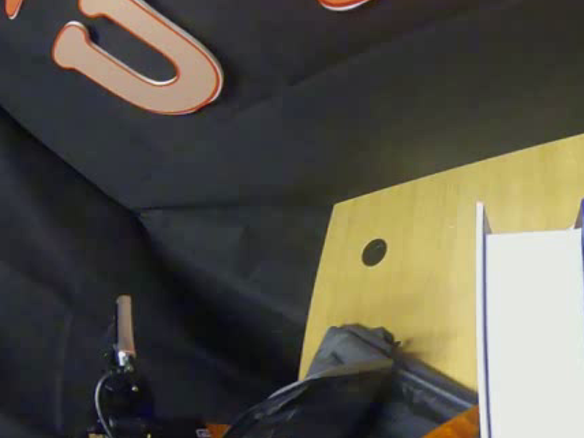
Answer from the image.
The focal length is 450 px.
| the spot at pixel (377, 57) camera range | 500 millimetres |
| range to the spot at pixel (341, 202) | 905 millimetres |
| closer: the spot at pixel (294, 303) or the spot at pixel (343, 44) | the spot at pixel (343, 44) |
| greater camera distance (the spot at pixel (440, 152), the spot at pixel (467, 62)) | the spot at pixel (440, 152) |
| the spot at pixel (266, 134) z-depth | 713 millimetres |
